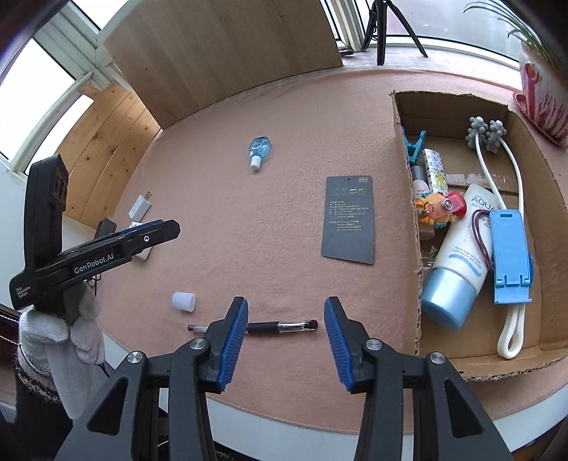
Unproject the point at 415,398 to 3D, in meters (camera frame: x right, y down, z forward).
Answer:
(0.051, 0.059, 0.058)

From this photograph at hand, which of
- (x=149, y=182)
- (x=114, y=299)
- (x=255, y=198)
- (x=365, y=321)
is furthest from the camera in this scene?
(x=149, y=182)

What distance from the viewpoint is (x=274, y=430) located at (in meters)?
0.153

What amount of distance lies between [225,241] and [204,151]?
0.716ft

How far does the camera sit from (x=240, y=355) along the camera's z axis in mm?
196

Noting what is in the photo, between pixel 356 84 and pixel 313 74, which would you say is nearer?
pixel 356 84

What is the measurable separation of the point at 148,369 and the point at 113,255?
0.109 m

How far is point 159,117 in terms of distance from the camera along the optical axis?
49.9 cm

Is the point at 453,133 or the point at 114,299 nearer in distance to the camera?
the point at 453,133

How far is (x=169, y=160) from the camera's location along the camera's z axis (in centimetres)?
41.4

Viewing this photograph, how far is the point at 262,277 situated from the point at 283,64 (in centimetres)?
44.8

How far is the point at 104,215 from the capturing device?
16.89 inches

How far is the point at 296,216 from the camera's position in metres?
0.231

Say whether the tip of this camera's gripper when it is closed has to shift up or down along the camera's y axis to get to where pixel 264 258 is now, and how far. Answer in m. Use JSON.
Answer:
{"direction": "up", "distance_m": 0.024}

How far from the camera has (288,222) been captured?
0.762ft

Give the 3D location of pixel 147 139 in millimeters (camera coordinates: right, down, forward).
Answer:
(-436, -336, 531)

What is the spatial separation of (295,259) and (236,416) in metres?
0.178

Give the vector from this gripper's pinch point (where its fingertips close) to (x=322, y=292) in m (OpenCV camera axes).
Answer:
(0.033, 0.005, 0.062)

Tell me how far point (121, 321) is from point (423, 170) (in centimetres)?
48.6

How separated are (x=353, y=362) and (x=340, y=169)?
0.213 metres

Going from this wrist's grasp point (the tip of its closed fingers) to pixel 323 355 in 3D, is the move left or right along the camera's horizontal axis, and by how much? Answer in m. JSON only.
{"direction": "right", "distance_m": 0.032}

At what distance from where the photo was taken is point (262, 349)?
0.190 metres

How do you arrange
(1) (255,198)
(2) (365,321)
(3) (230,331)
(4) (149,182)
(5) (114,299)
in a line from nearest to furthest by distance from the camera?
(3) (230,331) → (2) (365,321) → (1) (255,198) → (5) (114,299) → (4) (149,182)

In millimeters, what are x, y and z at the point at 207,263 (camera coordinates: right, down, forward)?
(-95, 21, 255)

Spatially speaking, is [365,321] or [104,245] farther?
[365,321]

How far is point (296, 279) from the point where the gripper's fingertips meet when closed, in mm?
77

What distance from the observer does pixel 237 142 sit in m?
0.331
